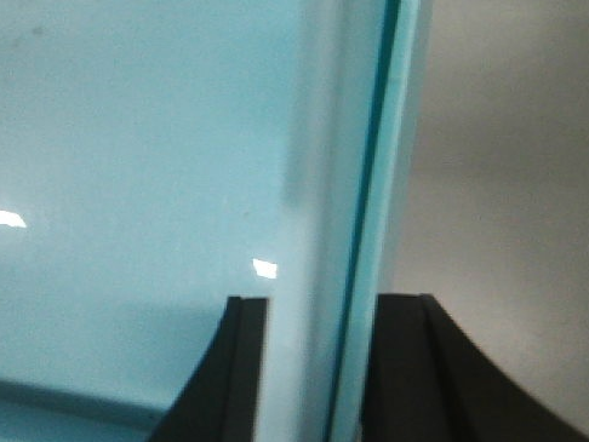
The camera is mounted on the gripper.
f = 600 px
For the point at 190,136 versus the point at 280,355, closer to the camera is the point at 280,355.
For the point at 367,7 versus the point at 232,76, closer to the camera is the point at 367,7.
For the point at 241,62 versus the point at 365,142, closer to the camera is the point at 365,142.
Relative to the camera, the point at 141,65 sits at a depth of 18.6 centimeters.
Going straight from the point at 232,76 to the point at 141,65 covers 2.9 centimeters.
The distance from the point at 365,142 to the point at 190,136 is 9.2 centimeters.
